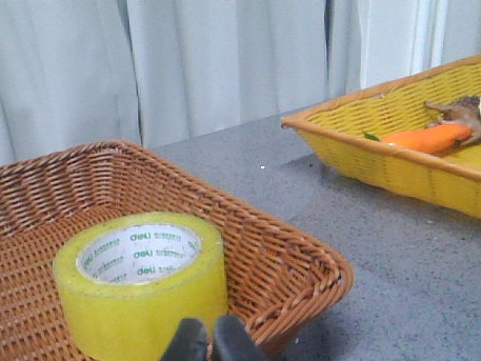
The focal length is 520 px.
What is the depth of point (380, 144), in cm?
45.3
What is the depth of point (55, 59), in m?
0.58
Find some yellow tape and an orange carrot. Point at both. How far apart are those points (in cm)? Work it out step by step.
Yellow tape: pixel (160, 253), depth ≈ 36.6 cm
Orange carrot: pixel (434, 139), depth ≈ 54.0 cm
Difference in the image plane ≈ 29.0 cm
Depth difference = 54.0 - 36.6 = 17.4 cm
Straight-line distance = sqrt(difference in the image plane^2 + depth difference^2) = sqrt(29.0^2 + 17.4^2) = 33.8 cm
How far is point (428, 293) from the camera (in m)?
0.38
